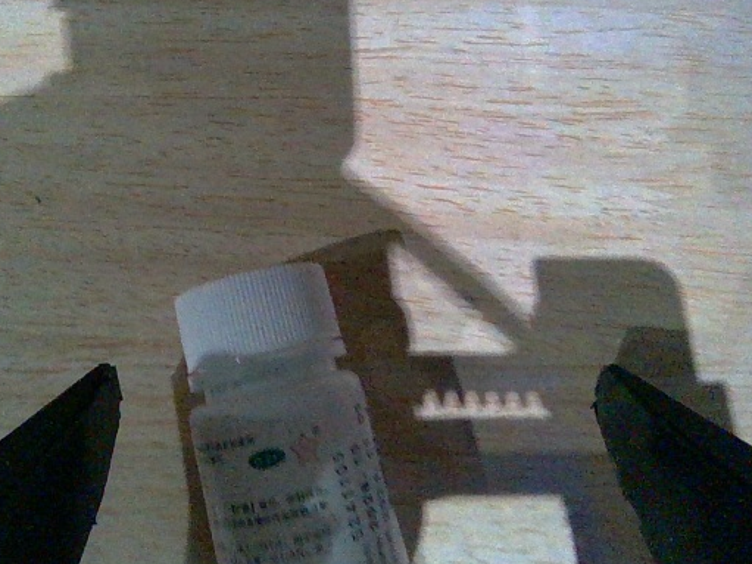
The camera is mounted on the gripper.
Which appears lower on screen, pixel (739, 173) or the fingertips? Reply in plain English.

In the image, the fingertips appear lower than pixel (739, 173).

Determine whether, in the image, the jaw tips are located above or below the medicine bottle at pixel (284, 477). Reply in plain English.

The jaw tips appear above the medicine bottle at pixel (284, 477) in the image.

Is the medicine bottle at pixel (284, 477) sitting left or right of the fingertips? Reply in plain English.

With respect to the fingers, the medicine bottle at pixel (284, 477) is located on the left.

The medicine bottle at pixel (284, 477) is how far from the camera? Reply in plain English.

Judging by eye, the medicine bottle at pixel (284, 477) is 8.8 centimeters from the camera.

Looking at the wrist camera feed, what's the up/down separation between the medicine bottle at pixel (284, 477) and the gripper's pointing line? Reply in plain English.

Aligning the fingers with the medicine bottle at pixel (284, 477), as seen in the wrist camera, takes a vertical move of 0.3 centimeters down.

